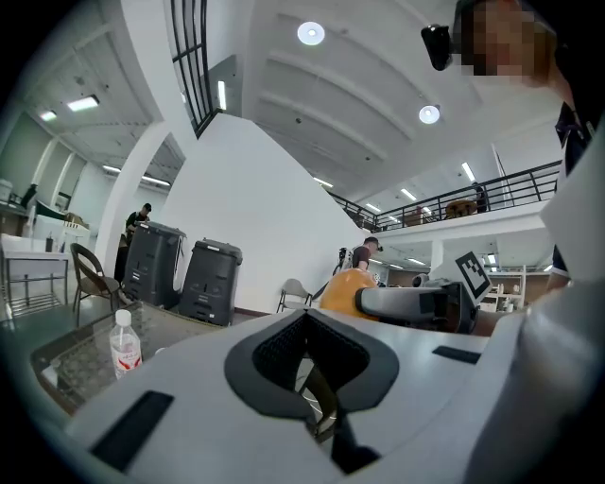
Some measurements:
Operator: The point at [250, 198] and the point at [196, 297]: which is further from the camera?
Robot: The point at [250, 198].
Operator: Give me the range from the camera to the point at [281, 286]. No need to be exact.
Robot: About 2.3 metres.
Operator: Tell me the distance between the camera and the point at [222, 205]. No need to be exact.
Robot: About 2.0 metres.
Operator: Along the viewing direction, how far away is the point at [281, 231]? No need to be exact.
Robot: About 2.4 metres.
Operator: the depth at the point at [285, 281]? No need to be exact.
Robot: About 2.3 metres.
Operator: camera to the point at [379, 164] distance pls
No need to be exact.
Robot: About 5.3 metres.
